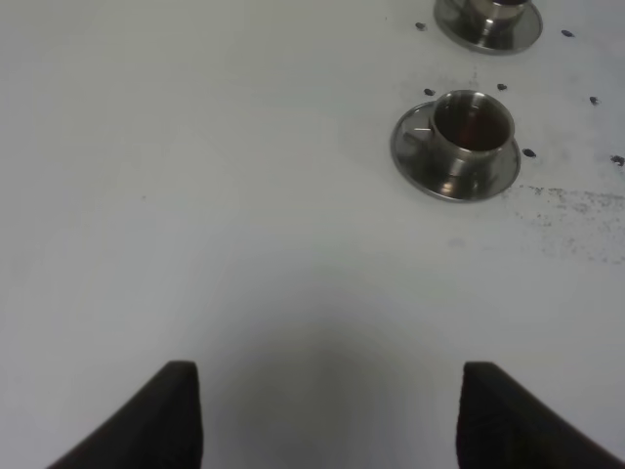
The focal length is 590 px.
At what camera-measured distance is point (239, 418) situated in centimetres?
33.6

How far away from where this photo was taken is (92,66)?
46.6 centimetres

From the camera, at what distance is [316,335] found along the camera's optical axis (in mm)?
367

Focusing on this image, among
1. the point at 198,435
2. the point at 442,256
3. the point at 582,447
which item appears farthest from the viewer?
the point at 442,256

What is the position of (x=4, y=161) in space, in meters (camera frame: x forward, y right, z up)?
(0.411, -0.215, 0.053)

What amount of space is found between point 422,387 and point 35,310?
0.24 m

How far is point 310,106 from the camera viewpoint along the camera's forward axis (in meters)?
0.47

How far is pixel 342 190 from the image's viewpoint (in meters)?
0.43

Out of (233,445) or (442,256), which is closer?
(233,445)

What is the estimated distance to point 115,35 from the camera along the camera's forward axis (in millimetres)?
486

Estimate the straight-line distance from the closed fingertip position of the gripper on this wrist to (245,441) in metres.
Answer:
0.23

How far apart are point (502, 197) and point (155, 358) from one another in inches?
10.49

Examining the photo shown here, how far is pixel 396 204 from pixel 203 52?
0.676ft

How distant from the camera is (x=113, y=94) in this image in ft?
1.49

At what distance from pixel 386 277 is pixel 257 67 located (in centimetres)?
21.0

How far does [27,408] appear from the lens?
0.33 m

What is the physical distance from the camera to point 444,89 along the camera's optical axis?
492mm

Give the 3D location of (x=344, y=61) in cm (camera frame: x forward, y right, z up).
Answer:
(49.8, 2.2, 14.8)

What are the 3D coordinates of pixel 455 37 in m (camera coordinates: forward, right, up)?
(0.523, 0.120, 0.176)

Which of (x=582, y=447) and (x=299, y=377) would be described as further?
(x=299, y=377)

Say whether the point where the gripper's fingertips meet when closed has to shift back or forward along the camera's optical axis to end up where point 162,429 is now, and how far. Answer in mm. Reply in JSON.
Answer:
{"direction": "back", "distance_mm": 29}

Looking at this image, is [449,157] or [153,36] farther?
[153,36]

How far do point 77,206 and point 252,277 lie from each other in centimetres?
12.7

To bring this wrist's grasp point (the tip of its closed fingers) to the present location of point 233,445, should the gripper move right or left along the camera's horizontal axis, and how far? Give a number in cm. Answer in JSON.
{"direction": "left", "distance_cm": 5.0}

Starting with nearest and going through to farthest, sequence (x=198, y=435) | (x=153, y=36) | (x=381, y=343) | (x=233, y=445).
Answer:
(x=198, y=435) < (x=233, y=445) < (x=381, y=343) < (x=153, y=36)

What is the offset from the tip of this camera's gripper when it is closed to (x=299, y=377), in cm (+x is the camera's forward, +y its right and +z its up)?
(22.8, -1.4, -5.3)

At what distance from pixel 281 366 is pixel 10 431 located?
0.491 ft
